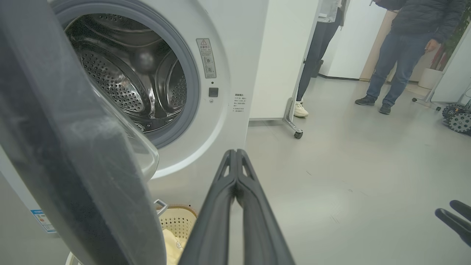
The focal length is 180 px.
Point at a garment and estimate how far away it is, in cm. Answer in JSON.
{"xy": [403, 47], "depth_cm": 166.1}
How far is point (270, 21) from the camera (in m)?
0.95
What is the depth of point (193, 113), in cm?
41.1
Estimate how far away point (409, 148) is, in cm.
120.8
